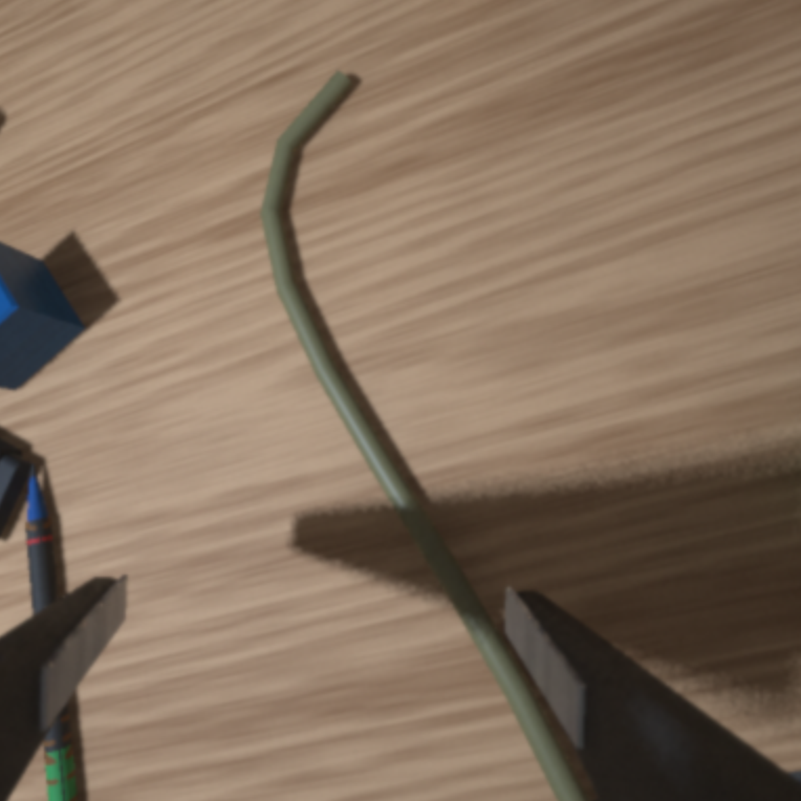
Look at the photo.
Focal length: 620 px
fingertips to the pen at (x=61, y=734) (centimeters):
10.3
sideways offset of the surface at (x=680, y=596) from fingertips (centimeters):
right: 8.6
the surface at (x=680, y=596) camera depth (centimeters):
14.6
